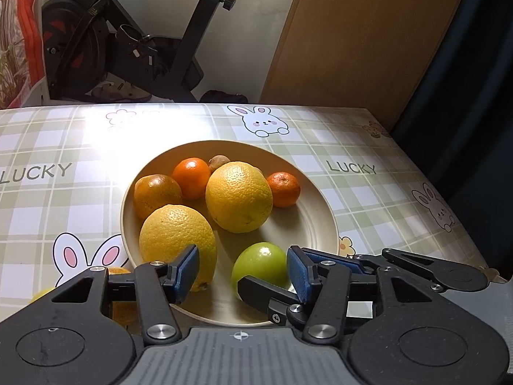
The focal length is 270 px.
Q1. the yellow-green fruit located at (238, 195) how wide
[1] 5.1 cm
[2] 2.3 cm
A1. 1

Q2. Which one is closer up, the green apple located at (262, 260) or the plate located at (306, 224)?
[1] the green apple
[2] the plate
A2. 1

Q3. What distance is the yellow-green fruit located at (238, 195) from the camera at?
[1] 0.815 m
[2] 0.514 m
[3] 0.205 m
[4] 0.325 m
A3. 3

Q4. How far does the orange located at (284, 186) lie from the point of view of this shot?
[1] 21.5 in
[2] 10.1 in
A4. 2

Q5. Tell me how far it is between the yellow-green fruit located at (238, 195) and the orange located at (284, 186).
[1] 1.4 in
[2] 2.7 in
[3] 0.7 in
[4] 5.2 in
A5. 2

